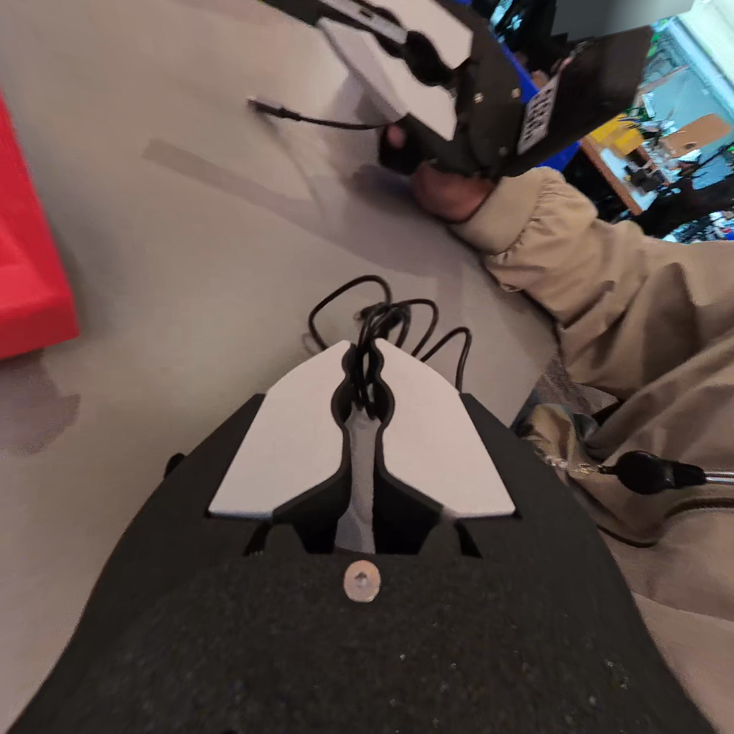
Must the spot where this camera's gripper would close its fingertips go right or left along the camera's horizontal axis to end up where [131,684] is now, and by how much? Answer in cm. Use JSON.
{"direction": "left", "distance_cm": 2.9}

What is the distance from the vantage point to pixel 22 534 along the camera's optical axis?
10.4 centimetres

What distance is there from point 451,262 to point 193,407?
0.918 ft

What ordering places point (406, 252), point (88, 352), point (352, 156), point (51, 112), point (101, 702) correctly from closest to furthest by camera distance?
point (101, 702) → point (88, 352) → point (51, 112) → point (406, 252) → point (352, 156)

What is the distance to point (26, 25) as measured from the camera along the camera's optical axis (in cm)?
18.2

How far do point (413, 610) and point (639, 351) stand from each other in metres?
0.45

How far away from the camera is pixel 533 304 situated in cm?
38.5

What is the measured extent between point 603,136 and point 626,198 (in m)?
0.34

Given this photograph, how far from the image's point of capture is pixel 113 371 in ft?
0.44

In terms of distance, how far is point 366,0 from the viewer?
0.552 feet

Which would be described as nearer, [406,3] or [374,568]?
[374,568]

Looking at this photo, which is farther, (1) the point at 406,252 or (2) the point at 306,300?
(1) the point at 406,252

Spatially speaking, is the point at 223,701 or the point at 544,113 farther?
the point at 544,113

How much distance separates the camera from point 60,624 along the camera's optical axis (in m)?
0.10

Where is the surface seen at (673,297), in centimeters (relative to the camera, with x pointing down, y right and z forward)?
(-7.7, 33.8, 34.0)

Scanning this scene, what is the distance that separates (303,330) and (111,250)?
0.10 meters

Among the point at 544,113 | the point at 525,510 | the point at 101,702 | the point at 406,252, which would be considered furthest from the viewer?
the point at 406,252

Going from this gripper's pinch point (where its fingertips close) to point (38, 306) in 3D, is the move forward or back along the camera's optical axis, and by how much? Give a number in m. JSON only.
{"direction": "back", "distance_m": 0.053}

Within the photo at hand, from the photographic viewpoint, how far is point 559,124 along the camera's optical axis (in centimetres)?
20.2

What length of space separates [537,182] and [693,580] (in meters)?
0.35

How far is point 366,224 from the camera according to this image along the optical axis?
10.80 inches

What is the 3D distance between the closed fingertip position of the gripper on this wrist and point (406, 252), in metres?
0.18

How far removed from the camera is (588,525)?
6.1 cm

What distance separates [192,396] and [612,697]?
0.16 meters

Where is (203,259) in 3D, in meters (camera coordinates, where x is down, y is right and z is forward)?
(-0.063, -0.095, 0.179)

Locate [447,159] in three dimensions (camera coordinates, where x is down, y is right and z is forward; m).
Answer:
(-0.149, 0.058, 0.221)

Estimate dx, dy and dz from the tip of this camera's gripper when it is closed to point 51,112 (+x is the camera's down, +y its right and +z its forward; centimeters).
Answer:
(-12.9, -17.1, 2.5)
